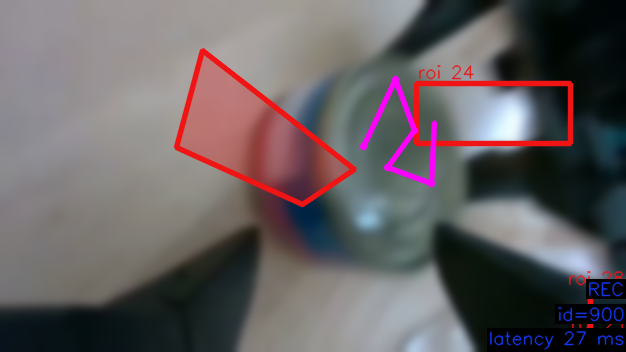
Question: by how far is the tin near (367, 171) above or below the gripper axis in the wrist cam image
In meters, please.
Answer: 0.025 meters up.

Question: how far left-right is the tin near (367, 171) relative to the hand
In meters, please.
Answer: About 0.006 meters right.

